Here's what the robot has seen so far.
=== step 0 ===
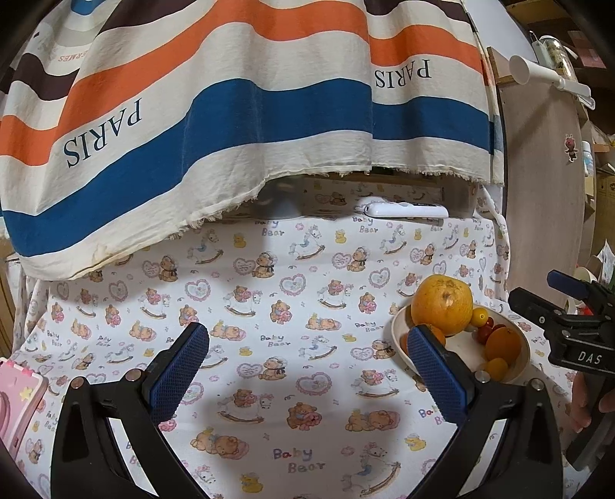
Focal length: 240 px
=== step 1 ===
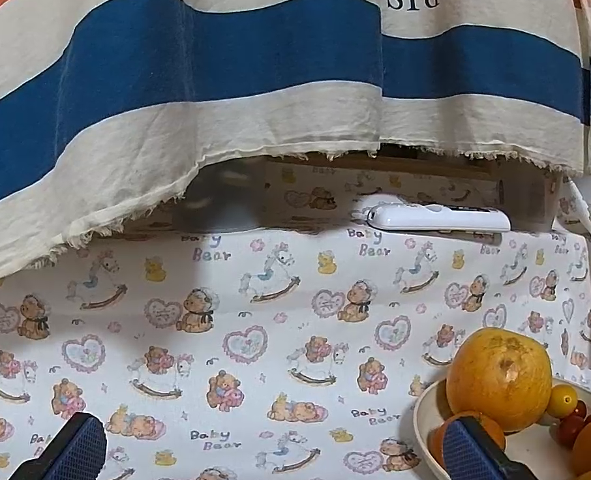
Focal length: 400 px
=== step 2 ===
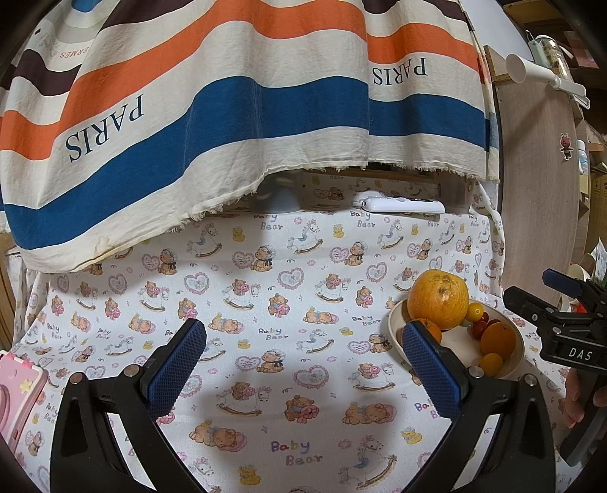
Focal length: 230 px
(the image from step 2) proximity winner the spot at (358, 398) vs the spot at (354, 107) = the spot at (358, 398)
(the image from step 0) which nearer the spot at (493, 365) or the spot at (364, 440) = the spot at (364, 440)
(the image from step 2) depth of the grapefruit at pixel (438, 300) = 23.9 cm
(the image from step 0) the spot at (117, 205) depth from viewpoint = 19.3 cm
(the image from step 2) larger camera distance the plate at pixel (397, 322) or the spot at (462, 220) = the spot at (462, 220)
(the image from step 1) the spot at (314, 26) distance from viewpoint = 24.0 cm
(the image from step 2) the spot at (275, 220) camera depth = 30.0 cm
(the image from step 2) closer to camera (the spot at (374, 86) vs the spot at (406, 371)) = the spot at (406, 371)
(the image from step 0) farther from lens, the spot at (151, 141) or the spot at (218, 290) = the spot at (218, 290)
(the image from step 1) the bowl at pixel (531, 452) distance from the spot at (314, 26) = 33.8 cm
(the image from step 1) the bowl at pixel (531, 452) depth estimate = 23.2 cm
